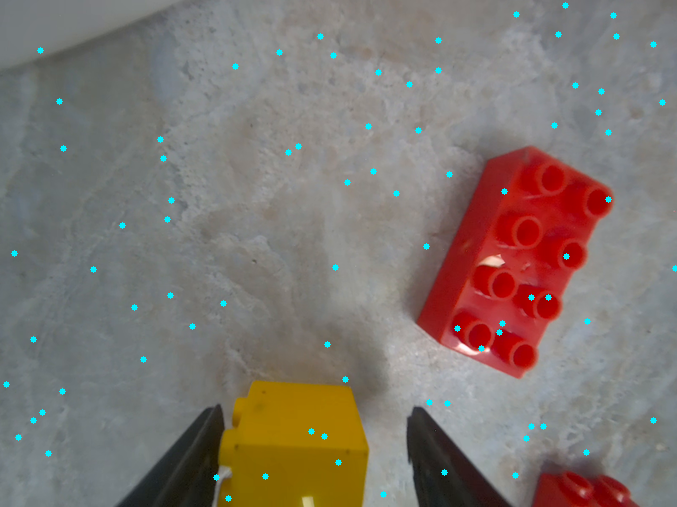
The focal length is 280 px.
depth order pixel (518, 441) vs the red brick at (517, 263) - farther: Pixel (518, 441)
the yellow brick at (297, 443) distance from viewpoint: 3.1 inches
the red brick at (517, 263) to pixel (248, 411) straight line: 3.9 inches
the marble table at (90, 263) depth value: 3.7 inches
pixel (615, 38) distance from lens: 4.4 inches
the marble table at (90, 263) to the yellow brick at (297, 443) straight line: 3.6 inches
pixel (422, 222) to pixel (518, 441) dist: 3.8 inches
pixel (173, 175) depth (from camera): 3.8 inches
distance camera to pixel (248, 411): 3.5 inches
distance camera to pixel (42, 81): 3.4 inches
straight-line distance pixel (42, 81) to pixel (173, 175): 1.9 inches
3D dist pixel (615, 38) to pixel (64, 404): 9.4 inches
